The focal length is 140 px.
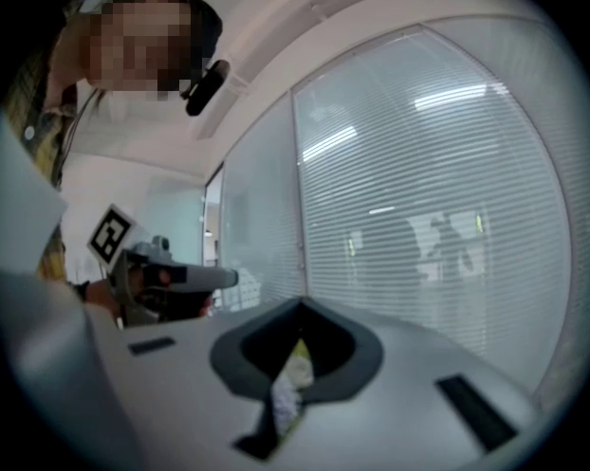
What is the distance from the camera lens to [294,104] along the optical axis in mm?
813

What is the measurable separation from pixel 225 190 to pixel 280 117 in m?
0.96

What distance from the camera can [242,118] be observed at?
143.9 centimetres

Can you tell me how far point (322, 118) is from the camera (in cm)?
64.5

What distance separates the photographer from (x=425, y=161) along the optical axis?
1.119 ft

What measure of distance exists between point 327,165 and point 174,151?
9.685 ft

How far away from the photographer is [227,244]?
4.277ft

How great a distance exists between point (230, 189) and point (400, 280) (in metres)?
1.54

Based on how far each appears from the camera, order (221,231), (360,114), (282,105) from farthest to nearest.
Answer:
1. (221,231)
2. (282,105)
3. (360,114)

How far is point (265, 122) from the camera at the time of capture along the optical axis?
1.04m

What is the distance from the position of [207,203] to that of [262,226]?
1973 millimetres

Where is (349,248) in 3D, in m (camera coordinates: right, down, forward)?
(0.208, 0.052, 0.524)

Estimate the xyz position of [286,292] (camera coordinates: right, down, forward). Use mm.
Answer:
(-43, 301, 729)

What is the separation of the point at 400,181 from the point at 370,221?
0.582ft

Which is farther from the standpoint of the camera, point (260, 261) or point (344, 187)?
point (260, 261)

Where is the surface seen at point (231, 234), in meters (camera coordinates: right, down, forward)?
(-0.570, -0.006, 1.235)

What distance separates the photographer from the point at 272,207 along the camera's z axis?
33.74 inches

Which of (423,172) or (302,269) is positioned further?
(302,269)

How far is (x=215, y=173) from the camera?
1.98 meters

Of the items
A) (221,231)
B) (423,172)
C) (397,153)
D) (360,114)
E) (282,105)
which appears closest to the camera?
(423,172)

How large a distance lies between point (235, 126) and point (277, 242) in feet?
5.99

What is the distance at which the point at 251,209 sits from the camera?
1.02 meters

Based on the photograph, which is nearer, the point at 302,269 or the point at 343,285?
the point at 343,285
